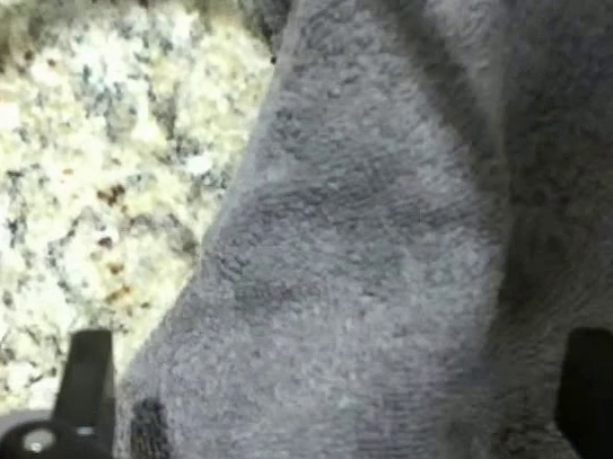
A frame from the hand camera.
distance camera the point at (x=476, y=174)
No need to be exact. I'd say 23 cm.
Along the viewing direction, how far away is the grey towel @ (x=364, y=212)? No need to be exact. Close to 22 cm.
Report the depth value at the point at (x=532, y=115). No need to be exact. I'd say 24 cm.
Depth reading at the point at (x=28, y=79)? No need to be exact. Around 23 cm.
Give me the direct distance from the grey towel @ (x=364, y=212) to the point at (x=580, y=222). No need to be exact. The distance is about 6 cm.
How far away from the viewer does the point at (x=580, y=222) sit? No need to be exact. The camera is 23 cm from the point at (x=580, y=222).
